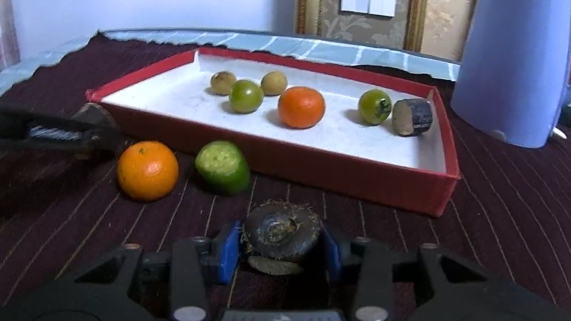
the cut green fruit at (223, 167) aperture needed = 3.0cm
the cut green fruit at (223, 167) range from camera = 19.1cm
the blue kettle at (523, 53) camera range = 24.7cm
